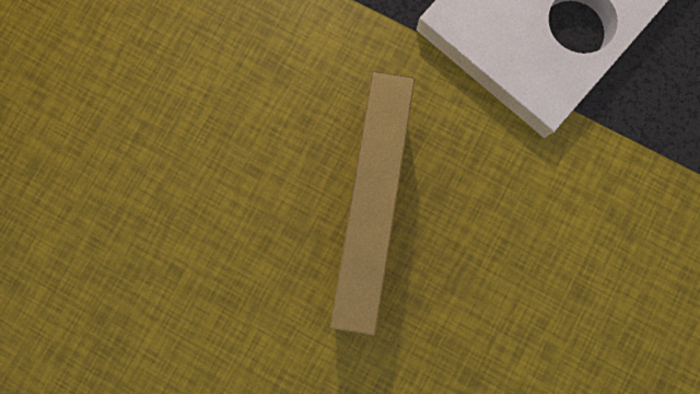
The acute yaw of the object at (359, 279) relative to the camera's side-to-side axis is 81°.
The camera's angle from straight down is 6°.
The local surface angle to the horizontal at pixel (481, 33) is 0°.
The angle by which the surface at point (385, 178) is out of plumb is 90°.
